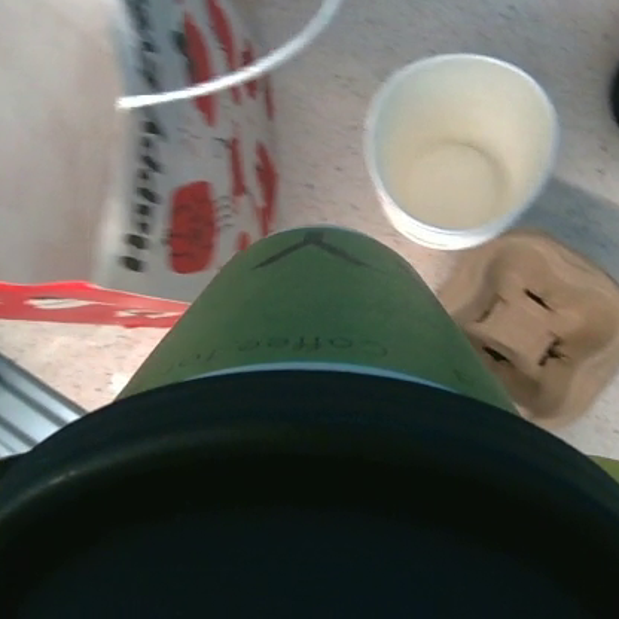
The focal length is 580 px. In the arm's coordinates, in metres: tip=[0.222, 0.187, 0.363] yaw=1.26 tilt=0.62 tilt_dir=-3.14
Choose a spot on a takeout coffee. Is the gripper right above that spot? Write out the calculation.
Takeout coffee: pixel (314, 323)
Where the gripper would land: (302, 484)
Offset right in the image ~ 0.006 m
Offset up in the image ~ 0.025 m
Image right, in the arm's axes = (cos(yaw), sin(yaw)) = (cos(1.26), sin(1.26)) = (0.306, 0.952)
Image up, in the arm's axes = (-sin(yaw), cos(yaw)) = (-0.952, 0.306)
Move = offset right * image right + offset up * image up = 0.006 * (0.306, 0.952) + 0.025 * (-0.952, 0.306) = (-0.022, 0.013) m
New position = tip + move = (0.222, 0.187) + (-0.022, 0.013) = (0.200, 0.200) m
Length of the move = sqrt((-0.022)**2 + 0.013**2) = 0.026 m
Lined up (within 0.02 m)? 0.026 >= 0.02, so no
